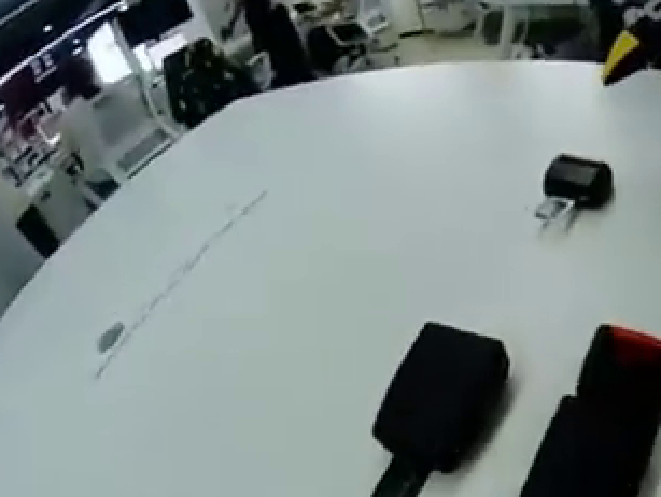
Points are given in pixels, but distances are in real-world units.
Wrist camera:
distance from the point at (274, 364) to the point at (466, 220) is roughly 20 centimetres
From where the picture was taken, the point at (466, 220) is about 38 centimetres away.
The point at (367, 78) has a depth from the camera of 89 centimetres.
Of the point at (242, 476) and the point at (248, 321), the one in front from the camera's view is the point at (242, 476).
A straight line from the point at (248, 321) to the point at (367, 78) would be 67 centimetres long.
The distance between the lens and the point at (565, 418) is 17 centimetres.
